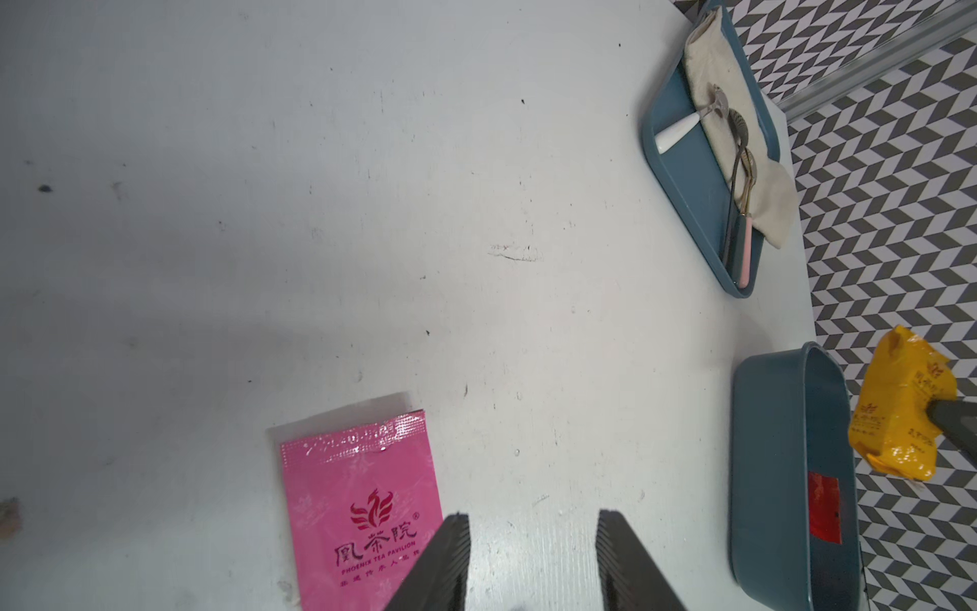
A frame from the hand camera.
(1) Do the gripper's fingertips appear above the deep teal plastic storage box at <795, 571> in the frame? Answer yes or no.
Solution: Yes.
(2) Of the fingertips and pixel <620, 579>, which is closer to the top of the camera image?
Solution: The fingertips.
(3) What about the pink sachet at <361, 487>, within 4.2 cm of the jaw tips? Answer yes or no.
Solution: No.
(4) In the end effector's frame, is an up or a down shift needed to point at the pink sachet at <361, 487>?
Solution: Down.
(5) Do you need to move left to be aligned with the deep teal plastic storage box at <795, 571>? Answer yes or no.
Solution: No.
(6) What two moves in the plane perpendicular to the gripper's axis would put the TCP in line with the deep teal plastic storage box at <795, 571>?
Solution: Right 239 mm, down 211 mm.
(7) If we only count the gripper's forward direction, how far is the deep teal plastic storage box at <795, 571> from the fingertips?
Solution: 96 mm.
